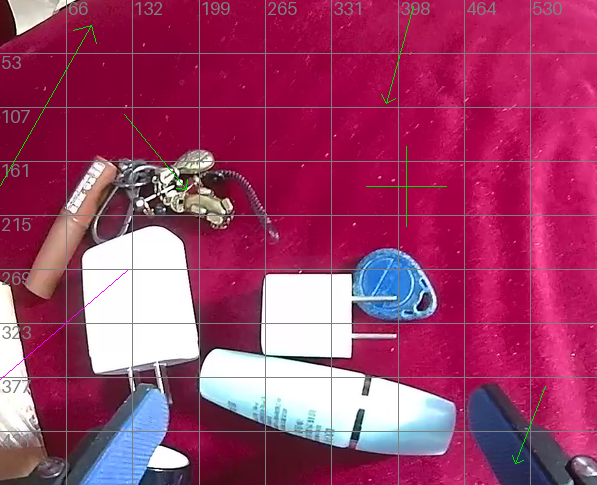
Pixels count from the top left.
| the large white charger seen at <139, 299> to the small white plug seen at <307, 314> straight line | 6.3 cm |
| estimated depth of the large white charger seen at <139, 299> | 13.0 cm |
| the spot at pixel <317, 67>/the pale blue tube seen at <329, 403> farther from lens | The spot at pixel <317, 67> |
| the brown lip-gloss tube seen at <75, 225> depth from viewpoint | 15.6 cm |
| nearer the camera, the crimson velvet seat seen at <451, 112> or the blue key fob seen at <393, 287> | The blue key fob |
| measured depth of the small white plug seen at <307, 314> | 12.2 cm |
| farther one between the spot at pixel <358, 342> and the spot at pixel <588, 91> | The spot at pixel <588, 91> |
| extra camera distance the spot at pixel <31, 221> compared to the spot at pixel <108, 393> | 3.5 cm |
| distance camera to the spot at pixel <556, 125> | 15.8 cm |
